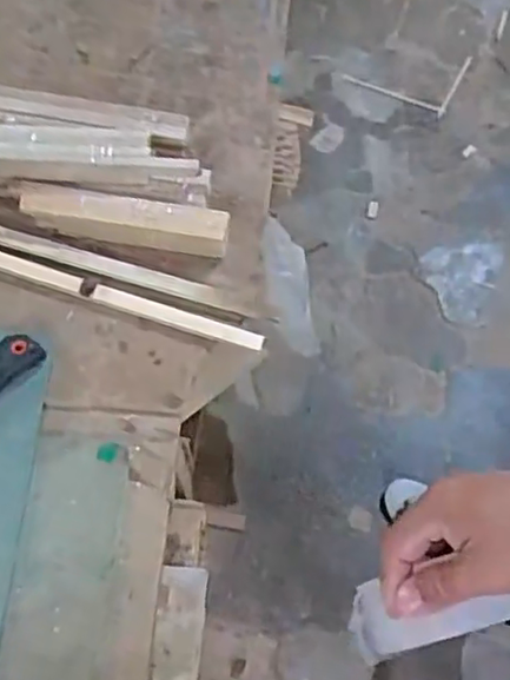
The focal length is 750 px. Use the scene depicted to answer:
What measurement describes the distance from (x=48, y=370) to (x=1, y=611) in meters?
0.183

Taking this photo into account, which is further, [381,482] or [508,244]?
[508,244]

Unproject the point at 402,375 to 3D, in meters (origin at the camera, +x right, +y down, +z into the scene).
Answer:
(0.290, 0.071, 1.468)

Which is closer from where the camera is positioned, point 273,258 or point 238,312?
point 238,312

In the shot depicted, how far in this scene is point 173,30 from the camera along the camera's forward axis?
2.494 ft

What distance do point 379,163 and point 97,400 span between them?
1.278 meters

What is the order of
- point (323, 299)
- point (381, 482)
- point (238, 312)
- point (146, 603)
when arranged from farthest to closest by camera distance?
point (323, 299)
point (381, 482)
point (238, 312)
point (146, 603)

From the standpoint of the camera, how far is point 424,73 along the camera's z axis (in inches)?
72.14

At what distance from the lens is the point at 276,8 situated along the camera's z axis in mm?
781

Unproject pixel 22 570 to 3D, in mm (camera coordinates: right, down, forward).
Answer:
(-168, 167, 529)

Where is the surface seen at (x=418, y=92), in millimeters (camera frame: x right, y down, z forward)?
(388, -584, 1818)

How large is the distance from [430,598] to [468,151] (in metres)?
1.459

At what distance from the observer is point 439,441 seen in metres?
1.425

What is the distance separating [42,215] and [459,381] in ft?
3.414

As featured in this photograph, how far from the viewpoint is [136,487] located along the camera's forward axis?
55.6cm

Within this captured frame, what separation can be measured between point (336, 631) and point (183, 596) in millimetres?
416

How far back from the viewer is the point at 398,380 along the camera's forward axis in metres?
1.462

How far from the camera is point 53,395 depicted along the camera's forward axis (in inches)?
23.06

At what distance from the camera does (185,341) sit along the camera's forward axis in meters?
0.612

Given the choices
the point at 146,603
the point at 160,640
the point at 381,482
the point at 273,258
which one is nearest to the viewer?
the point at 146,603

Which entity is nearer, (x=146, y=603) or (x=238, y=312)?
(x=146, y=603)

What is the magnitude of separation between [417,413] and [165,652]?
2.328 feet

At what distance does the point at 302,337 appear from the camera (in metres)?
1.158
